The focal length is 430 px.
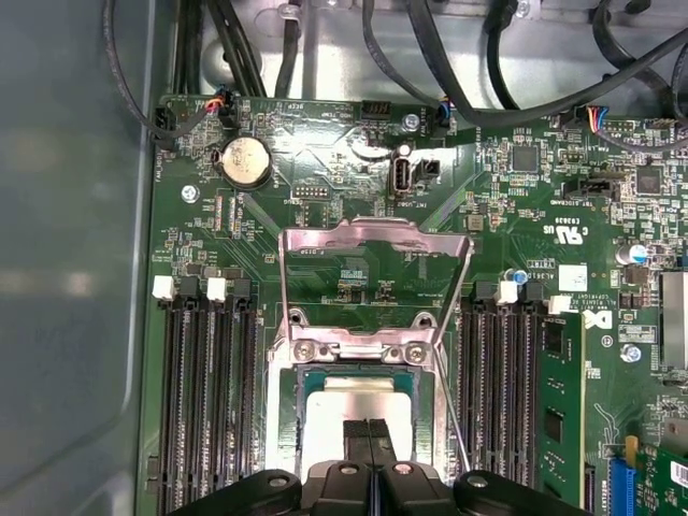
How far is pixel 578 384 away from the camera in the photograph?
0.504ft

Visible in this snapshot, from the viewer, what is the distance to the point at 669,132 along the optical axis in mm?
194

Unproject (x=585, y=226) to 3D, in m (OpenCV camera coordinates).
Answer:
(0.109, -0.016, 0.190)

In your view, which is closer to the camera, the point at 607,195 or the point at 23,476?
the point at 23,476

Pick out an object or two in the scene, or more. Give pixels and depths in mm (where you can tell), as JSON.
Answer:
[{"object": "stick", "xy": [559, 399], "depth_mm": 164}, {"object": "cpu", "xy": [335, 415]}]

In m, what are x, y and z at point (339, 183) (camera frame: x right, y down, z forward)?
(-0.001, -0.034, 0.185)

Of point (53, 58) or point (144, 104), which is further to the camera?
point (144, 104)

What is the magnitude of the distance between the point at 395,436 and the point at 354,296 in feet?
0.194

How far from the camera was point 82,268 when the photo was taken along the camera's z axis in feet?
0.438

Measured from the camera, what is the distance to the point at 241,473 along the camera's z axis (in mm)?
174

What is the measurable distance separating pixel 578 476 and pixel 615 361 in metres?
0.060

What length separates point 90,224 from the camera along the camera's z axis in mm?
138

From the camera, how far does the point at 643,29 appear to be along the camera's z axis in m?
0.211

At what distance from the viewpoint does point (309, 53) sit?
0.662 feet

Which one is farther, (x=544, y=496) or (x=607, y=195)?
(x=607, y=195)

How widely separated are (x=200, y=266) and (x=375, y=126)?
9.7cm

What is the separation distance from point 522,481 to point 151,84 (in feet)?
0.755

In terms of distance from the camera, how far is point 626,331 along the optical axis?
0.617 ft
